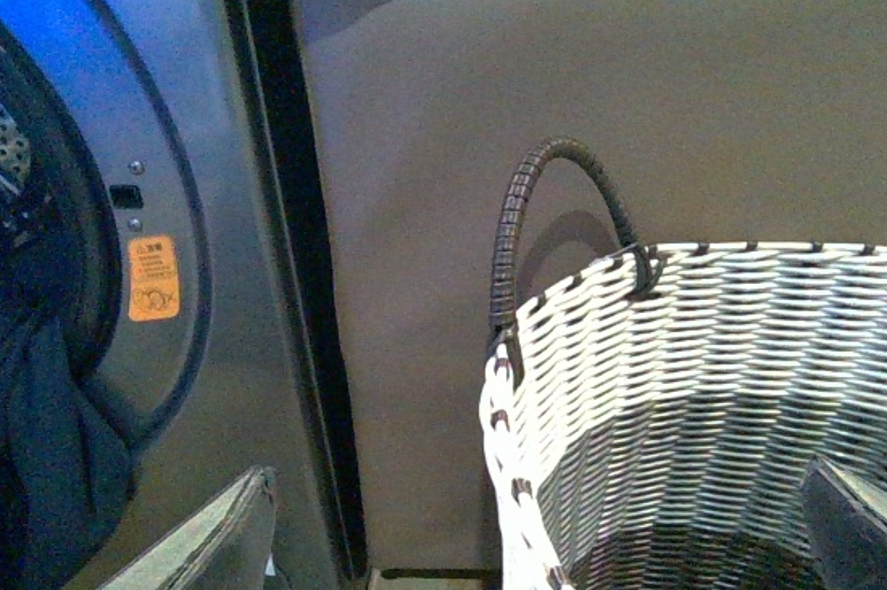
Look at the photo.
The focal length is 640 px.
1. What's the forward offset of the woven basket at 712,344 from the fingertips along the tool axis? (Unit: cm) Tell me briefly.
Approximately 31 centimeters.
2. Figure out whether the woven basket at 712,344 lies left or right of the hand. Answer in a sentence.
It's right for the woven basket at 712,344.
